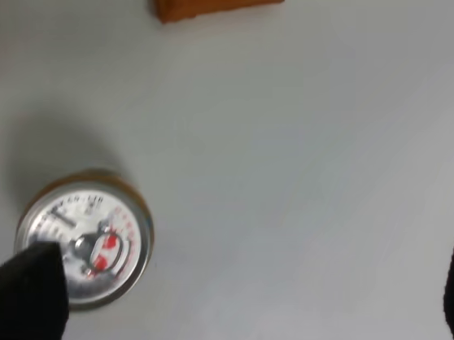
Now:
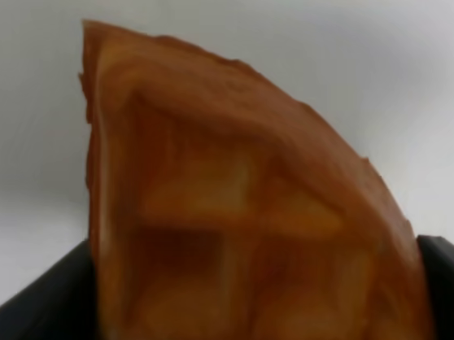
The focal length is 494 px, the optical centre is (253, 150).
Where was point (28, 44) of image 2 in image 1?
out of view
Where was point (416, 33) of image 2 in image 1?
out of view
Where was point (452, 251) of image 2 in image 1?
on the gripper
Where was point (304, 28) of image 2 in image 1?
out of view
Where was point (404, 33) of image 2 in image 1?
out of view
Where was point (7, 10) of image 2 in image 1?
out of view
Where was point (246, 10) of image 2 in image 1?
out of view
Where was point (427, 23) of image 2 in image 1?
out of view
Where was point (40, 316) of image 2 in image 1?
on the gripper
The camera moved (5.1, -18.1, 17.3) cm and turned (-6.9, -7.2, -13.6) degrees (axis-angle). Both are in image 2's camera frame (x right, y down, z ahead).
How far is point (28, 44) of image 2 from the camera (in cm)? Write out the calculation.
Match in image 1: out of view, so can't triangulate
Estimated depth: about 12.7 cm
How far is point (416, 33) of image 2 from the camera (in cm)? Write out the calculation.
Match in image 1: out of view, so can't triangulate
Estimated depth: about 13.8 cm
